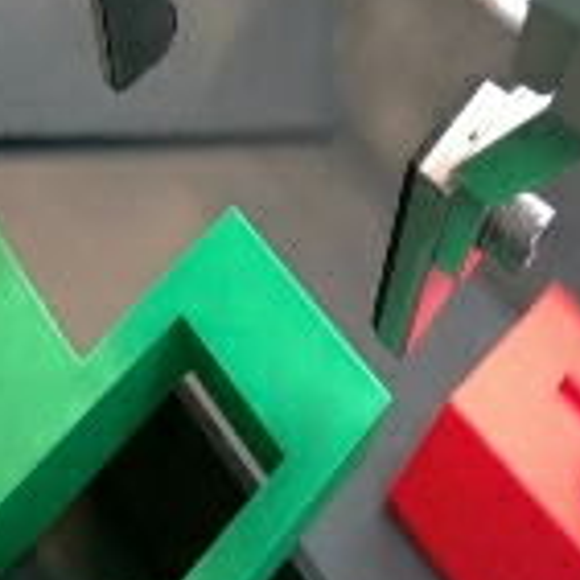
Input: What's farther from the viewpoint: pixel x=203, y=561 or pixel x=100, y=191?
Output: pixel x=100, y=191
Input: If you measured from the camera, would pixel x=43, y=470 or pixel x=557, y=67 be closer?
Output: pixel x=557, y=67
Input: Measure pixel x=43, y=470 to pixel x=450, y=191, straight line. Give it in cm.
Output: 11.3
